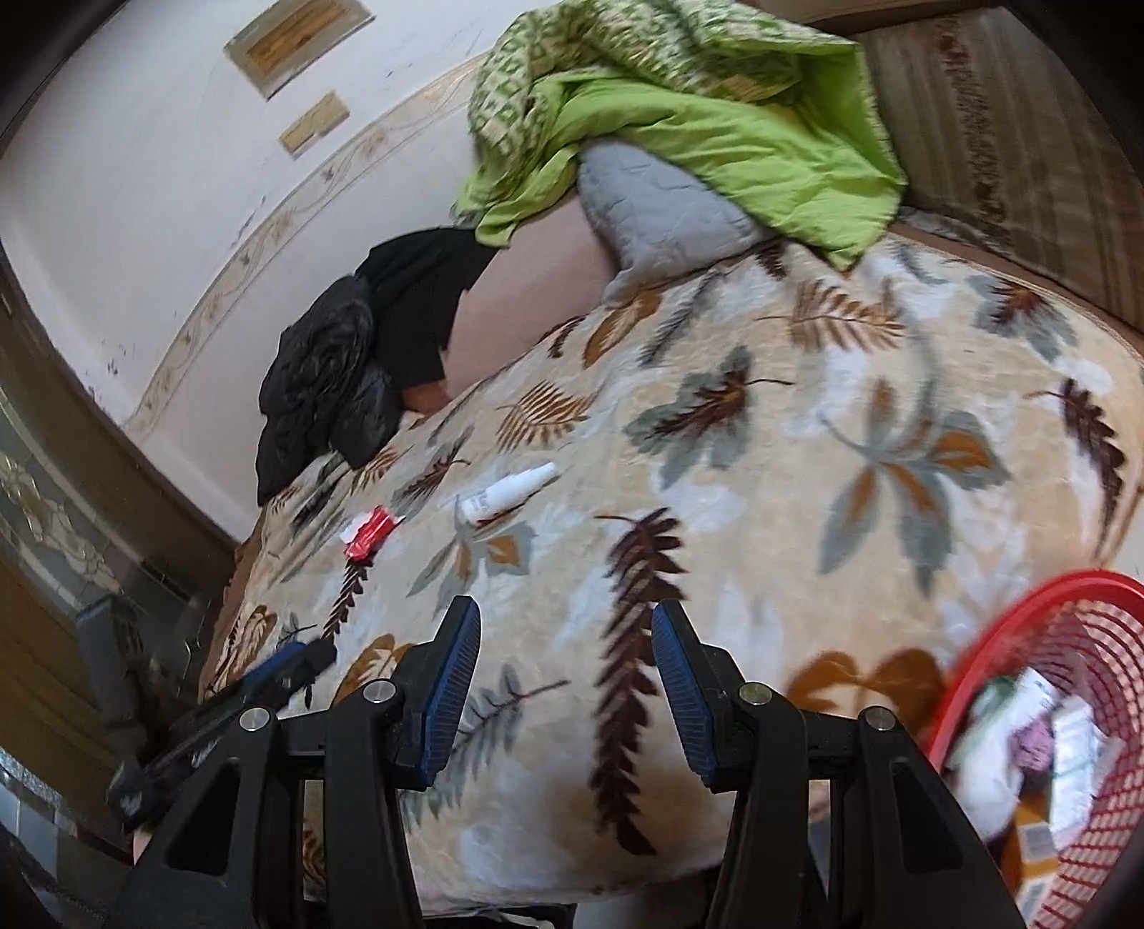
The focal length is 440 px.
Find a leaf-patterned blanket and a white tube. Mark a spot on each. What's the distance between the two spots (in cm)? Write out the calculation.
Leaf-patterned blanket: pixel (751, 457), depth: about 29.4 cm
White tube: pixel (505, 492), depth: about 41.0 cm
Difference in the image plane: about 19.0 cm
Depth difference = 41.0 - 29.4 = 11.6 cm
Total distance = sqrt(difference in the image plane^2 + depth difference^2) = sqrt(19.0^2 + 11.6^2) = 22.3 cm
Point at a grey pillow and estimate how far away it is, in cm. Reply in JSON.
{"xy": [658, 208], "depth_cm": 51.5}
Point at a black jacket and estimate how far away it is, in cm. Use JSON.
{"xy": [343, 372], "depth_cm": 70.7}
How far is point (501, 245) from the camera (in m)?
0.683
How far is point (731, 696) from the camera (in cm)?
7.4
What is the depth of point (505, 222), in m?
0.672
